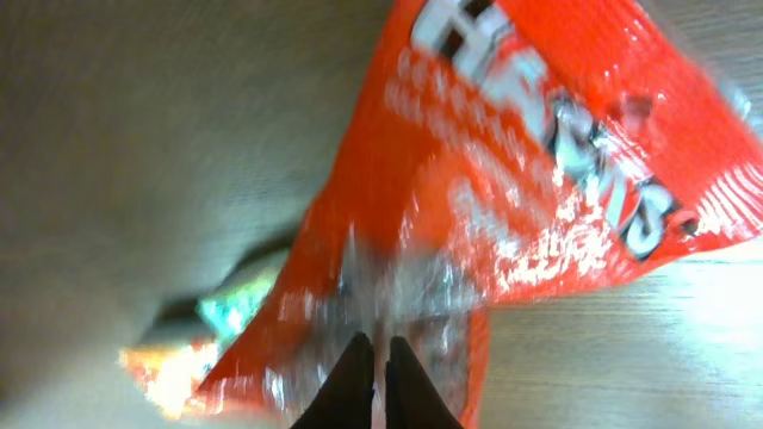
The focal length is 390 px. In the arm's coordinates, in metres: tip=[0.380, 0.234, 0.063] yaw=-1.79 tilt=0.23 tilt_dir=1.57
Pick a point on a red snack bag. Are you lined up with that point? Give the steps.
Red snack bag: pixel (550, 159)
Spot straight below the gripper: (417, 220)
Gap right in the picture ≈ 0.041 m
Gap up in the picture ≈ 0.035 m
Picture right, in the arm's axes = (cos(yaw), sin(yaw)) = (cos(-1.79), sin(-1.79)) = (-0.217, -0.976)
Picture up, in the arm's axes = (-sin(yaw), cos(yaw)) = (0.976, -0.217)
Move = gap right × picture right + gap up × picture up = 0.041 × (-0.217, -0.976) + 0.035 × (0.976, -0.217) = (0.025, -0.048) m
Goal = tip + move = (0.380, 0.234) + (0.025, -0.048) = (0.405, 0.186) m
Distance to move = √(0.025² + (-0.048)²) = 0.054 m
Lined up (within 0.02 m)? 0.054 ≥ 0.02, so no
